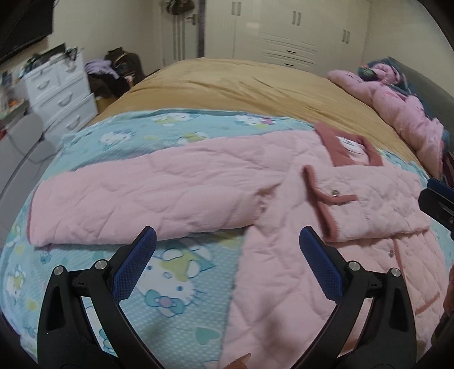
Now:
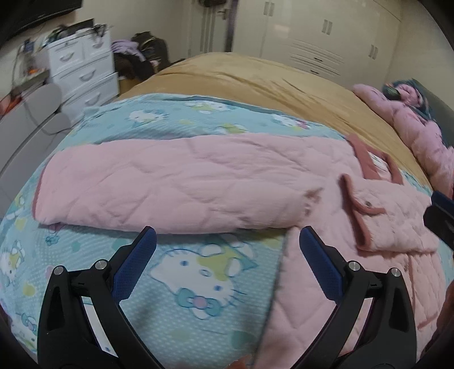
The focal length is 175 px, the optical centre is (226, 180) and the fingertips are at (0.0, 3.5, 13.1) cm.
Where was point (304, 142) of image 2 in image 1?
[262, 140]
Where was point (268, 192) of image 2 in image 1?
[216, 195]
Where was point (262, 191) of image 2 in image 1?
[210, 195]
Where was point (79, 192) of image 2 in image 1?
[61, 215]
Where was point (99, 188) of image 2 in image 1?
[76, 209]
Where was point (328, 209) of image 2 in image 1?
[286, 204]
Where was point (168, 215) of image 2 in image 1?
[129, 227]
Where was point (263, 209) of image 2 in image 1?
[211, 213]
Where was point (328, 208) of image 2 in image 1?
[286, 203]
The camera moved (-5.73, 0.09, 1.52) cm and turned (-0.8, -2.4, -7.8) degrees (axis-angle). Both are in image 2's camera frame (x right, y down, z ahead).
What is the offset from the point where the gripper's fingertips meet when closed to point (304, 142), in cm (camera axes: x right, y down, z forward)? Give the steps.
In image 1: (262, 140)
Lens distortion: too large to triangulate
Depth by eye: about 32.0 cm
Right of the camera: about 15.5 cm
Down from the camera: about -7.6 cm
Offset = (right, down, depth) - fingertips = (15.5, -7.6, 32.0) - (0.0, 3.5, 13.1) = (15.5, -11.1, 18.9) cm
Between the fingers? no
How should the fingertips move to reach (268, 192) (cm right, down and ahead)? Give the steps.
In image 1: (216, 195)
Lens distortion: small
With the camera's turn undone = (216, 195) rotated by (0.8, 2.4, 7.8) degrees = (222, 192)
Disparity in x = 222 - 268 = -46 px
Pixels from centre = 222 - 226 = -4 px
Depth = (focal length * move right - pixels from centre * move ahead) / disparity = (175 * (-5.73) - (-4) * 1.52) / (-46) = (-1002.75 - (-6.08)) / (-46) = -996.67 / (-46) = 21.7 cm
Right of the camera = (x - centre x) * depth / focal length = (268 - 226) * 21.7 / 175 = 5.2 cm
Down from the camera = (y - centre y) * depth / focal length = (192 - 180) * 21.7 / 175 = 1.5 cm
Offset = (right, down, depth) - fingertips = (5.2, 1.5, 21.7) - (0.0, 3.5, 13.1) = (5.2, -2.0, 8.6) cm
Between the fingers? no
